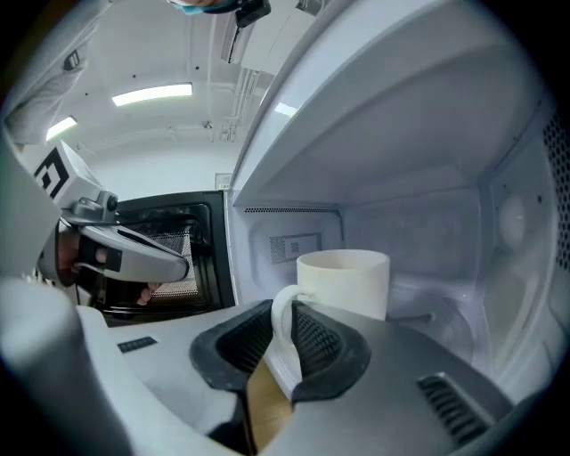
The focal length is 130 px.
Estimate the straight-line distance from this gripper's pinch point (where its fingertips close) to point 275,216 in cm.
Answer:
15.7

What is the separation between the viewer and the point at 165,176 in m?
1.954

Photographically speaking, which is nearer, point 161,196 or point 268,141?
point 268,141

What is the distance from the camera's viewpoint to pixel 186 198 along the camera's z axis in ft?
0.584

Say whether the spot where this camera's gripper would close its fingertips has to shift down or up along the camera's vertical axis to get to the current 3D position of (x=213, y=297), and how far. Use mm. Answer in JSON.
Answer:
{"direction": "down", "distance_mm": 54}

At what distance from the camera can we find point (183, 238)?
19.0cm

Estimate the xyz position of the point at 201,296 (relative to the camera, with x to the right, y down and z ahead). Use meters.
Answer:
(-0.141, 0.108, 0.196)

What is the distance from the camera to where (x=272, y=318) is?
3.65 inches

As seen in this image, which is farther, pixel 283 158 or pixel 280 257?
pixel 280 257

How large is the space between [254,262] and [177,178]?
291.6 centimetres

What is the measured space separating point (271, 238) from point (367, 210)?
21.3 cm

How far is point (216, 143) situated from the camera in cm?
232.3

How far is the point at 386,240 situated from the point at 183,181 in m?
3.008

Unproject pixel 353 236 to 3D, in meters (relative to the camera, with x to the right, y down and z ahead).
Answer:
(0.163, 0.009, 0.300)

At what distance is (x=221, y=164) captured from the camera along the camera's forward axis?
2399mm

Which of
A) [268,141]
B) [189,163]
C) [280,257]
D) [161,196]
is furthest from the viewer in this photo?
[189,163]

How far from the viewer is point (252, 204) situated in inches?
8.06

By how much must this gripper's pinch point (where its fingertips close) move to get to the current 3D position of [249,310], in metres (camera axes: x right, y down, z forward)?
(-0.017, 0.000, -0.023)

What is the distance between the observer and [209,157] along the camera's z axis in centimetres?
229.0

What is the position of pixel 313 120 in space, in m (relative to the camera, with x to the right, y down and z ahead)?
(0.012, -0.046, 0.045)

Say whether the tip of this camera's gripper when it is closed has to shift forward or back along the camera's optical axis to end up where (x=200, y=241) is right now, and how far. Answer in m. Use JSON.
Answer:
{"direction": "forward", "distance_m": 0.087}

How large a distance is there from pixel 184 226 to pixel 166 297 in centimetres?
13.1

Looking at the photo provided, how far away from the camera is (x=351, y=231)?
304mm

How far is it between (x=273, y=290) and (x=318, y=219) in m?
0.179

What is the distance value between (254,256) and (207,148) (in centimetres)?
308.2

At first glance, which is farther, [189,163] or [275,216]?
[189,163]

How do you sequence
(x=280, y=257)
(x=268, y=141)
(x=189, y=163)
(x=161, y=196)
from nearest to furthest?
1. (x=268, y=141)
2. (x=161, y=196)
3. (x=280, y=257)
4. (x=189, y=163)
